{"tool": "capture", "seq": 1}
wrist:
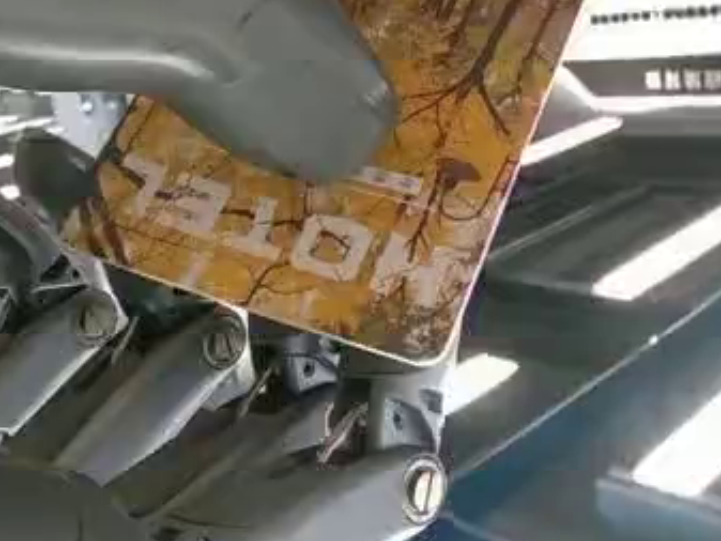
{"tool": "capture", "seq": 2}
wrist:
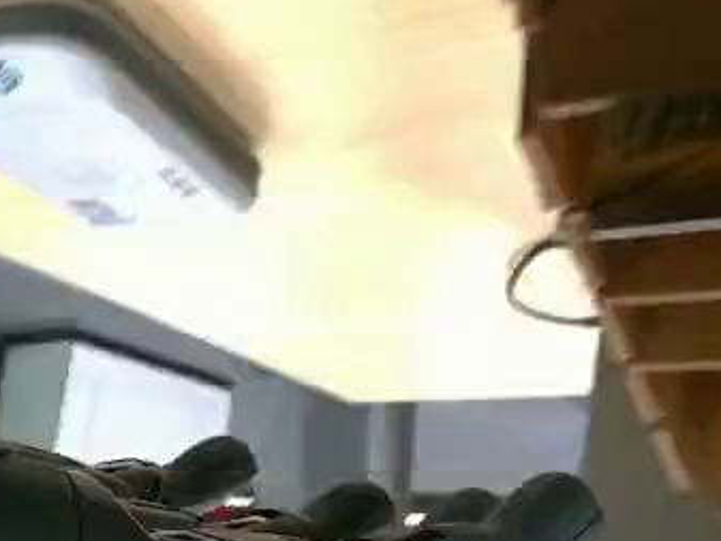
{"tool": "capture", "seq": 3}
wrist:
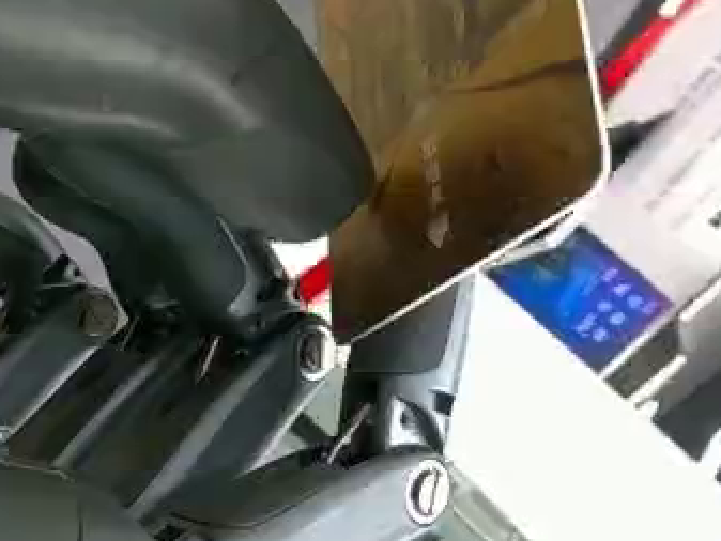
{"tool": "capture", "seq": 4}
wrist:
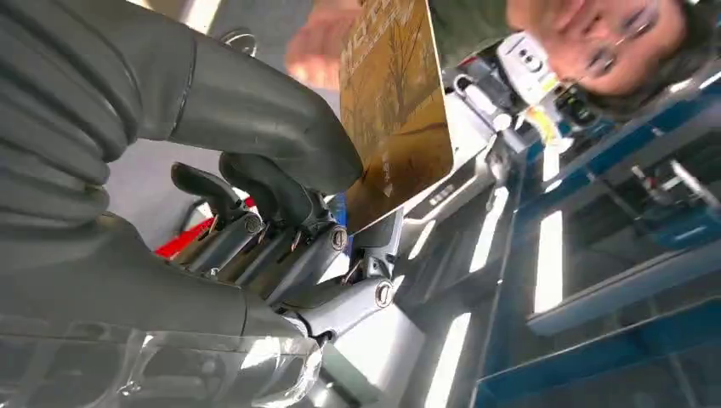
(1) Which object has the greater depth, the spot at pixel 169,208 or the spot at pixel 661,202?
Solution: the spot at pixel 169,208
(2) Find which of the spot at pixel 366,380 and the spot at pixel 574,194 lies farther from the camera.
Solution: the spot at pixel 574,194
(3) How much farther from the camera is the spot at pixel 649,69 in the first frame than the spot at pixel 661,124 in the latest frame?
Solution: 3.16 m
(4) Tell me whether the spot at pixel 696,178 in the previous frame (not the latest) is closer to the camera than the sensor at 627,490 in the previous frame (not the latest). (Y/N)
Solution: N
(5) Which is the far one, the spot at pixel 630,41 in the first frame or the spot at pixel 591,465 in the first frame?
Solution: the spot at pixel 630,41 in the first frame
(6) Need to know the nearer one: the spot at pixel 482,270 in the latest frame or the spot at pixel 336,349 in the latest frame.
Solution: the spot at pixel 336,349 in the latest frame
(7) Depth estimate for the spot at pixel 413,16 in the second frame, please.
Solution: 0.29 m
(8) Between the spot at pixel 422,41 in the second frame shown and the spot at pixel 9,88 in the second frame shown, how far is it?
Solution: 0.14 m
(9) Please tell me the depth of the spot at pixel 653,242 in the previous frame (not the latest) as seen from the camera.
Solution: 7.65 m
